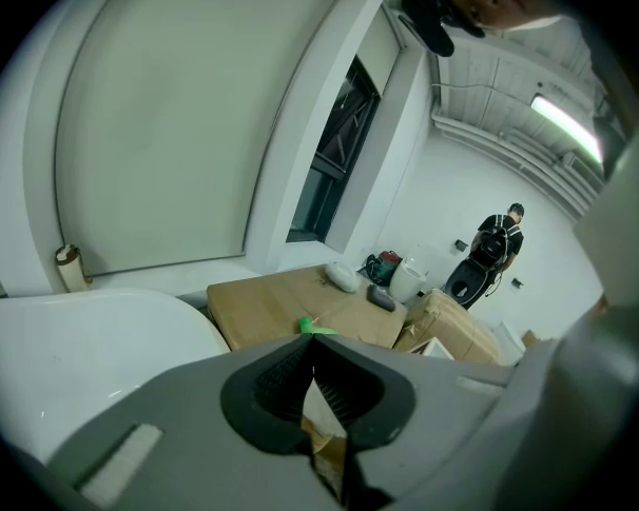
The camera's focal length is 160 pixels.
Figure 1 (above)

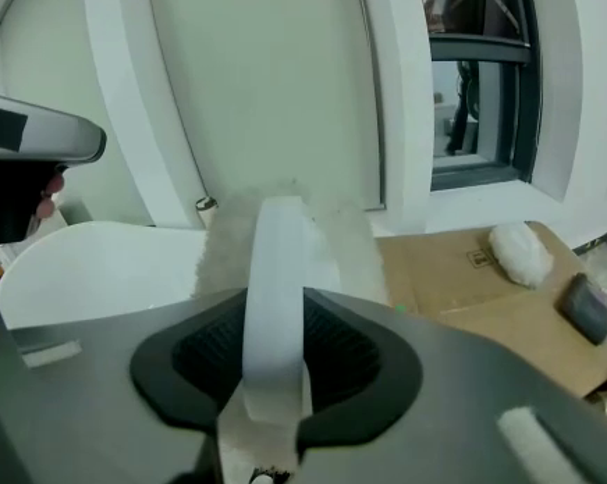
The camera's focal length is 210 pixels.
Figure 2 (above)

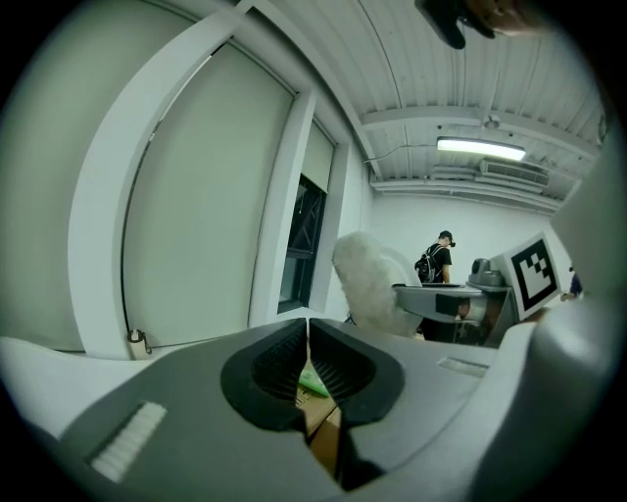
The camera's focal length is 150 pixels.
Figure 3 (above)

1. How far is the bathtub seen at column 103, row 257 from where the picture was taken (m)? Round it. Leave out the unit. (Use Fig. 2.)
0.83
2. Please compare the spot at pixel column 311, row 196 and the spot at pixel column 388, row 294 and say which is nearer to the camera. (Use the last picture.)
spot at pixel column 388, row 294
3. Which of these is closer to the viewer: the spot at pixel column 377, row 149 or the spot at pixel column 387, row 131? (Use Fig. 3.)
spot at pixel column 387, row 131
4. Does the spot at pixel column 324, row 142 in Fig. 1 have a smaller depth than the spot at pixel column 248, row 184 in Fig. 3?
No
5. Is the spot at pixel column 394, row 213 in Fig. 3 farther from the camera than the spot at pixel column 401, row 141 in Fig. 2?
Yes
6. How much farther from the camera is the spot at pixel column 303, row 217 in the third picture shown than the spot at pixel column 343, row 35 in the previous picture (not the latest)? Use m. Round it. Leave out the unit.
1.29
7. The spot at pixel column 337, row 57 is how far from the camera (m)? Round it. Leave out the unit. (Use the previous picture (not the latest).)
0.51
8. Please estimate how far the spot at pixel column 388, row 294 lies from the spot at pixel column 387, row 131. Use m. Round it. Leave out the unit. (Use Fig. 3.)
2.37
